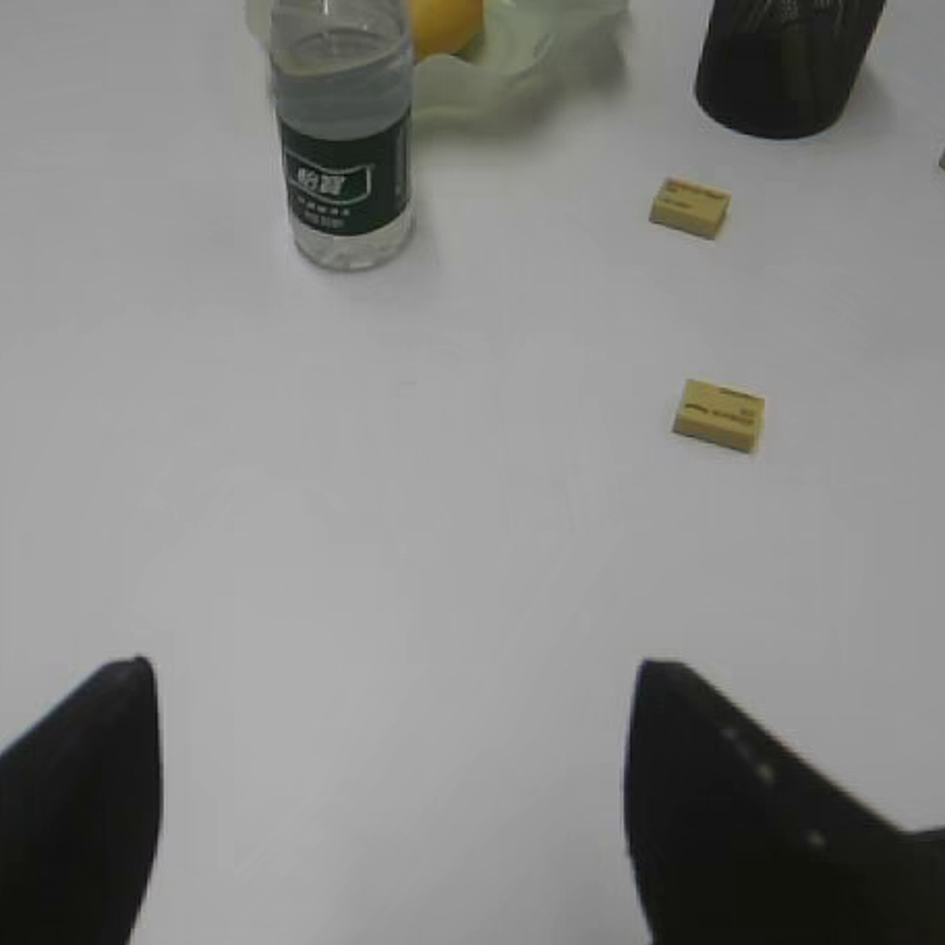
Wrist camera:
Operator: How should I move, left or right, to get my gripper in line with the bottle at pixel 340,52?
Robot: My answer: left.
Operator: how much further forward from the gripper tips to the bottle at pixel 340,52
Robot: The bottle at pixel 340,52 is 332mm ahead.
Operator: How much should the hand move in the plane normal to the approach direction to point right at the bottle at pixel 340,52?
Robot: It's 15mm left and 80mm up in the gripper's frame.
